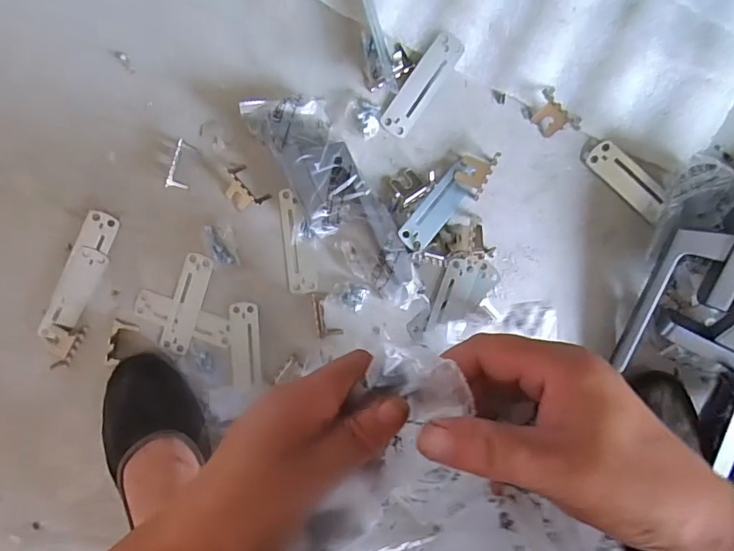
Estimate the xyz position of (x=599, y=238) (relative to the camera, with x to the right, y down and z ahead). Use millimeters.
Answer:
(211, -33, 451)

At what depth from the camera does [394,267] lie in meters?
0.431

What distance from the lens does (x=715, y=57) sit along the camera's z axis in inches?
16.51

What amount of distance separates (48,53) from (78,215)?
147mm

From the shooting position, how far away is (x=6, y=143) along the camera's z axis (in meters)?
0.460

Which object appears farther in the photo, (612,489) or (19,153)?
(19,153)

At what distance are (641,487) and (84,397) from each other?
0.475 metres

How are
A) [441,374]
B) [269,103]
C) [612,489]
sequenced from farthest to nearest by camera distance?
1. [269,103]
2. [441,374]
3. [612,489]

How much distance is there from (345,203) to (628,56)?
0.885 ft

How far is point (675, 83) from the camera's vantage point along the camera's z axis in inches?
16.68

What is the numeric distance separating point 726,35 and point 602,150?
0.445 feet

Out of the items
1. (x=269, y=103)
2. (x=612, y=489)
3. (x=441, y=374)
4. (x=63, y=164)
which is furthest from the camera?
(x=63, y=164)

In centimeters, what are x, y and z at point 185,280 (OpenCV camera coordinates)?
(-16.9, 0.4, 46.2)

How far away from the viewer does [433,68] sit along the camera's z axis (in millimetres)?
434

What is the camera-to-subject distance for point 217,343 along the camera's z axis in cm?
46.5

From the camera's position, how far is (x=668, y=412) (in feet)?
1.397

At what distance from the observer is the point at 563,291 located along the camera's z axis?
459mm

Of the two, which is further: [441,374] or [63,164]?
[63,164]

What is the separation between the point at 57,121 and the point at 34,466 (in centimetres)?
33.0

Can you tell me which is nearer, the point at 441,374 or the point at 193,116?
the point at 441,374

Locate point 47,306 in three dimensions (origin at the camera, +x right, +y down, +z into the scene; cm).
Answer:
(-30.1, 2.9, 46.9)

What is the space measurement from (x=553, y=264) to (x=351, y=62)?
25.7 cm

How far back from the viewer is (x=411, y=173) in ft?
1.470
